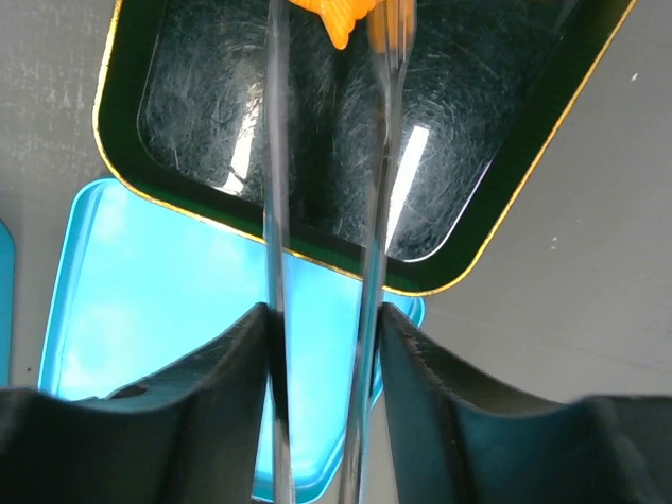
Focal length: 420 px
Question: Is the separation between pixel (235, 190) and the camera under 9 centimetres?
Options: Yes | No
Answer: No

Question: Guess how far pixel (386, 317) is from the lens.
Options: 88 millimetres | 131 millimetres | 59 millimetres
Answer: 131 millimetres

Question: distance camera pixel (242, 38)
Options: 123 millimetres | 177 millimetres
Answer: 177 millimetres

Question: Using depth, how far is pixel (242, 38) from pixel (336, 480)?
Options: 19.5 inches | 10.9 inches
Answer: 10.9 inches

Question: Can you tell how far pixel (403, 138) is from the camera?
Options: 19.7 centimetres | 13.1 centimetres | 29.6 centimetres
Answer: 19.7 centimetres

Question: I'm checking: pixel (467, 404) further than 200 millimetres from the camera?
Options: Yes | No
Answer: No

